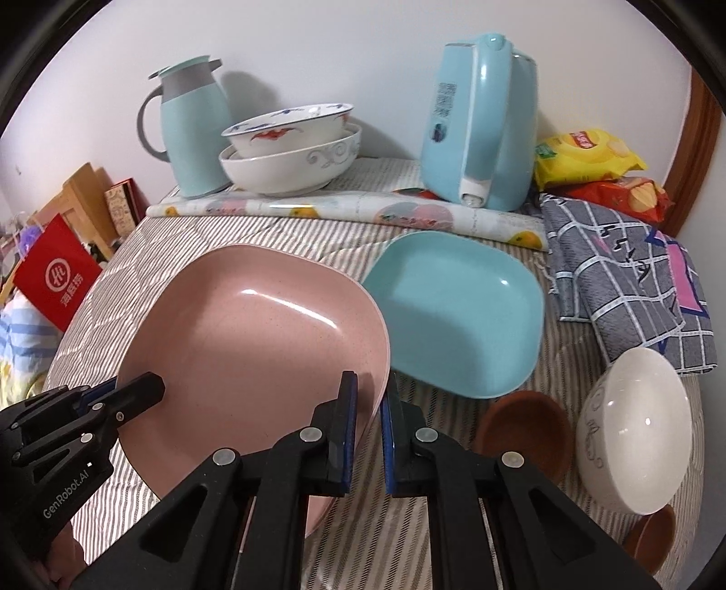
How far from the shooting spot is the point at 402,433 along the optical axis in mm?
81

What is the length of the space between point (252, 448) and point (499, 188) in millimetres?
322

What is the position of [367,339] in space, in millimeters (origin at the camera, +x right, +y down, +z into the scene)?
(-1, 15, 134)

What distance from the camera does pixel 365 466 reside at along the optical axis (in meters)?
0.161

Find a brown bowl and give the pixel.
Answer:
(522, 431)

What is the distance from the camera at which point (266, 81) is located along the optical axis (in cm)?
32.4

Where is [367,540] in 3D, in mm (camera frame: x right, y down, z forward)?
(-1, 145, 131)

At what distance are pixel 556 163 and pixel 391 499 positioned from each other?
15.62 inches

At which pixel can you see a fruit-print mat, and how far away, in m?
(345, 211), 0.288 m

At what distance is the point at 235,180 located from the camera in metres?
0.294

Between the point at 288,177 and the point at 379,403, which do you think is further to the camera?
the point at 288,177

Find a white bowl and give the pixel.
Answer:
(635,427)

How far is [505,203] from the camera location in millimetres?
279

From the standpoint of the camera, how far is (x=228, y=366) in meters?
0.141

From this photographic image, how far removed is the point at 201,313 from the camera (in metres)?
0.154

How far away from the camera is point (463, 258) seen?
242 mm

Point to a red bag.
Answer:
(54,277)

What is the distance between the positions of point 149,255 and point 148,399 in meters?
0.301

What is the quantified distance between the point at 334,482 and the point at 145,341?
5.58 inches

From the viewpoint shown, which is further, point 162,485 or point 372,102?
point 372,102

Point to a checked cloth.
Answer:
(626,268)

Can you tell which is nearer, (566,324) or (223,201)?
(566,324)

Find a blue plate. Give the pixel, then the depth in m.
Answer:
[453, 313], 0.222 m
